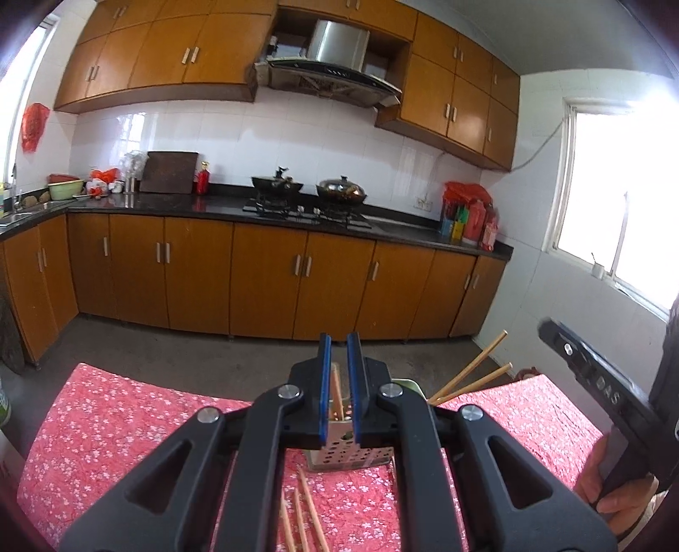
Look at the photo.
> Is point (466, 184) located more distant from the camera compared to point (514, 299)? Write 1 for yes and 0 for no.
1
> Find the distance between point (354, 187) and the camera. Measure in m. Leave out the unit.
1.47
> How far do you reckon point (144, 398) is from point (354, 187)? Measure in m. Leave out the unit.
1.44
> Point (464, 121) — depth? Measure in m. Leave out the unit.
1.45
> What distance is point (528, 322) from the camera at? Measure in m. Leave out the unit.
1.51
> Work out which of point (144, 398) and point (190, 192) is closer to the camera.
point (144, 398)
